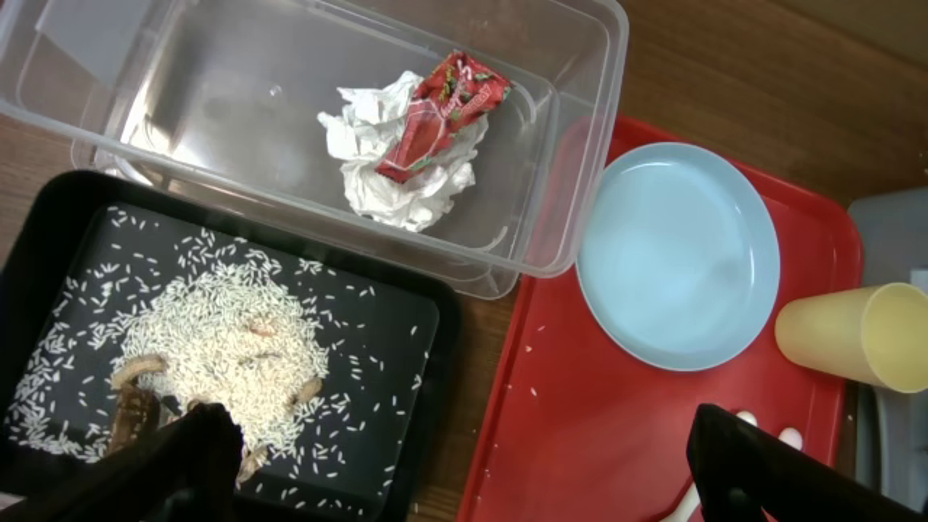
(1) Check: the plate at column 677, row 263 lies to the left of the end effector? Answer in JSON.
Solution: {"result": false}
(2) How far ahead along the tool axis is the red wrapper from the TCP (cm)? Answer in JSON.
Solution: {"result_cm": 30.1}
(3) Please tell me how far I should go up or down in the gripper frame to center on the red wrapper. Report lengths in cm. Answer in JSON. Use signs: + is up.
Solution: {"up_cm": 3.2}
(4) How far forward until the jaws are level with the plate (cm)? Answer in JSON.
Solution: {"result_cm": 28.3}
